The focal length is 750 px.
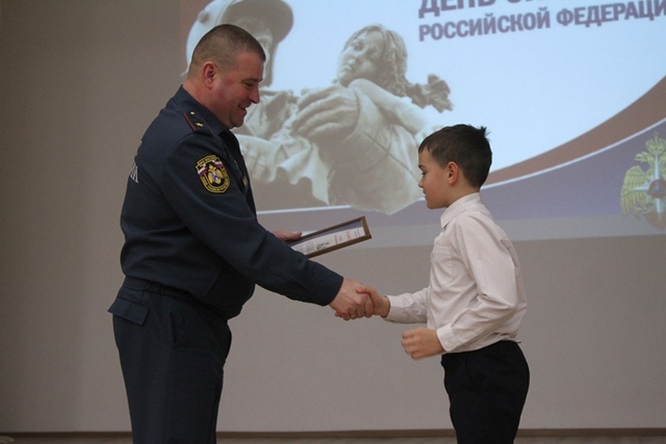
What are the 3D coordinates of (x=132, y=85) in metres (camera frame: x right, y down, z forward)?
(-1.33, -0.90, 4.96)

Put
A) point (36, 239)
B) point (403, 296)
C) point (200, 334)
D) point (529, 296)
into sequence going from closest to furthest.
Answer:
point (200, 334)
point (403, 296)
point (529, 296)
point (36, 239)

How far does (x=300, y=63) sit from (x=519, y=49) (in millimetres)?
1278

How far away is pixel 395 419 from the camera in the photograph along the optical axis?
441 cm

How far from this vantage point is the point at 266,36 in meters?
4.62

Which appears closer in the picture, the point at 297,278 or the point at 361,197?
the point at 297,278

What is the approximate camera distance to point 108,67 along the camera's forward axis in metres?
5.01

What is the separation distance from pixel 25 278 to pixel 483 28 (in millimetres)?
3379

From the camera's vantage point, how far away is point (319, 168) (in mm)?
4520

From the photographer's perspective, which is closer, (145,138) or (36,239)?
(145,138)

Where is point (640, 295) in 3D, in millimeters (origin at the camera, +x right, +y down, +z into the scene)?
(1685, 403, 4090)

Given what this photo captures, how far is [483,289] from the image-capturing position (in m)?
1.83

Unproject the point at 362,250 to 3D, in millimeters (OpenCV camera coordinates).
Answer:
(180, 175, 4508)

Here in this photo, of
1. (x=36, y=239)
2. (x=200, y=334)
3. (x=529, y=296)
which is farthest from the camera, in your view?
(x=36, y=239)

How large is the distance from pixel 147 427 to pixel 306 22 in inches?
127

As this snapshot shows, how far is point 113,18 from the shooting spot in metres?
5.03

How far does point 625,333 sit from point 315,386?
1814mm

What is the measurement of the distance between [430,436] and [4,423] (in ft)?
9.33

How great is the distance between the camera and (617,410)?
4.10 meters

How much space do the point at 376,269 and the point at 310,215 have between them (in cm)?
52

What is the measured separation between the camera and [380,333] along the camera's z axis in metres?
4.46

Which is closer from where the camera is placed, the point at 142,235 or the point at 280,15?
the point at 142,235

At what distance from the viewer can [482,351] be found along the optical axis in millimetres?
1916
